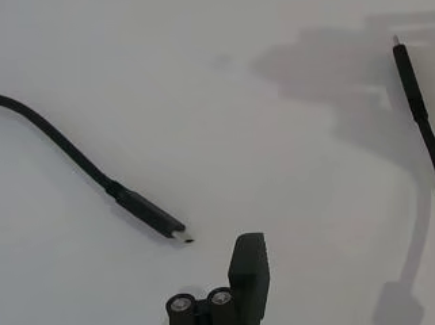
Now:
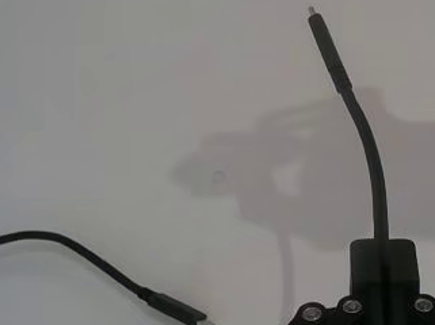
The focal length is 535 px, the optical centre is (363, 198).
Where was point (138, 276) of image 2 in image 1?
[106, 167]
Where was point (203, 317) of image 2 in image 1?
[181, 228]
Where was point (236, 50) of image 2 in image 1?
out of view
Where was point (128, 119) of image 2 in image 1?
out of view
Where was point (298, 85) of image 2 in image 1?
out of view
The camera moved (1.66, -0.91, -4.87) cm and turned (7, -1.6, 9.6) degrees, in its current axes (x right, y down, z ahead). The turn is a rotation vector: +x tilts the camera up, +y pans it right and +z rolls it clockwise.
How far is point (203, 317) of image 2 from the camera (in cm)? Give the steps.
Same point in image 1: (181, 228)
Lens distortion: small
Without the rotation = (181, 228) rotated by (-7, 1.6, -9.6) degrees = (207, 323)
Parallax in y = 323 - 317 = 6 px, too small to triangulate
Depth ≈ 25.7 cm
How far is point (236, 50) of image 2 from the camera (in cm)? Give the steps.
Same point in image 1: out of view, so can't triangulate
Depth ≈ 35.7 cm
